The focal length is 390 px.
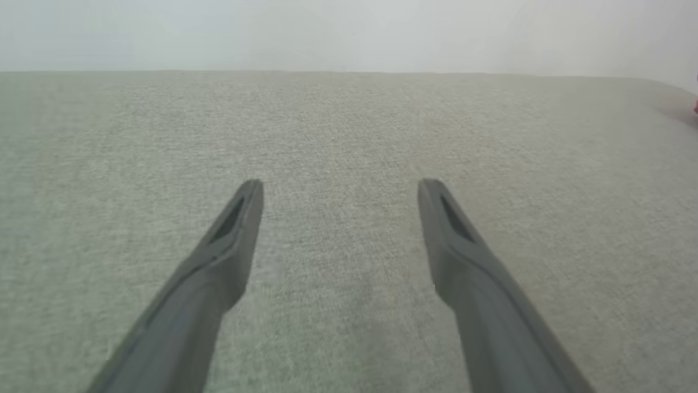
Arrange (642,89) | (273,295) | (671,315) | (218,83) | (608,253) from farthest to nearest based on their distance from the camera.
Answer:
(642,89)
(218,83)
(608,253)
(671,315)
(273,295)

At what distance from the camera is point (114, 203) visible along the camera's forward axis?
0.148 metres

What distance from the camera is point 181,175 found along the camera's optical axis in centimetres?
16.8

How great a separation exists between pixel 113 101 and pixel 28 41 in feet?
0.839

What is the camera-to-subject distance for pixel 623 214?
0.678 feet

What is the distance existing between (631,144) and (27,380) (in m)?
0.365

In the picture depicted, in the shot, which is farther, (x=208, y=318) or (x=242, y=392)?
(x=242, y=392)

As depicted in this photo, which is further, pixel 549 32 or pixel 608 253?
pixel 549 32

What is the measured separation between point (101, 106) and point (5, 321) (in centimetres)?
14.0

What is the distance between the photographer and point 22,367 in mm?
99

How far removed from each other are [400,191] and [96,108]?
17.5cm

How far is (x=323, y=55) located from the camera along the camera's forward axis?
1.590 ft

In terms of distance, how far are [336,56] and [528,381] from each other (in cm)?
48.2

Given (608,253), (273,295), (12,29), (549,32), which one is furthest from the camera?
(549,32)

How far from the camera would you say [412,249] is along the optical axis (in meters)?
0.159

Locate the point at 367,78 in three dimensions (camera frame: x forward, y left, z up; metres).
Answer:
(0.323, -0.016, 0.101)

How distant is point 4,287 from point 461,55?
57.3cm

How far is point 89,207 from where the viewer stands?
0.473 ft

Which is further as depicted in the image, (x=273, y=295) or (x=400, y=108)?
(x=400, y=108)

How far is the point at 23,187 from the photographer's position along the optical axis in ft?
0.481

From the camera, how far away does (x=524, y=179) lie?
217 millimetres

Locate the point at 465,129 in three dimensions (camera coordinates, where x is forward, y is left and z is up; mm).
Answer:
(257, -79, 45)

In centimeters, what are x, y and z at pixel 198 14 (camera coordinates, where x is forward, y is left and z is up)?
(40.3, 16.5, 20.0)
